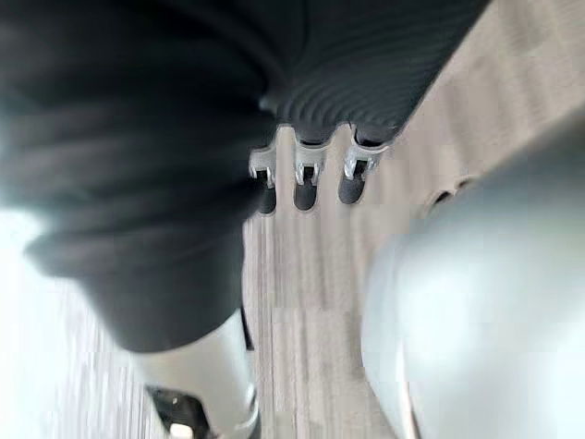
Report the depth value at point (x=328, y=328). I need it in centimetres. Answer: Approximately 67.0 cm.
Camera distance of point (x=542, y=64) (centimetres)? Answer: Depth: 52.6 cm.
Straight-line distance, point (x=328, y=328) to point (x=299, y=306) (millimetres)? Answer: ~93 mm
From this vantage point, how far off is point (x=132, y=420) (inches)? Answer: 38.8 in.
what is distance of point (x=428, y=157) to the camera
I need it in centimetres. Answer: Somewhere near 60.7 cm.
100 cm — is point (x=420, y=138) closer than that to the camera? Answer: Yes.
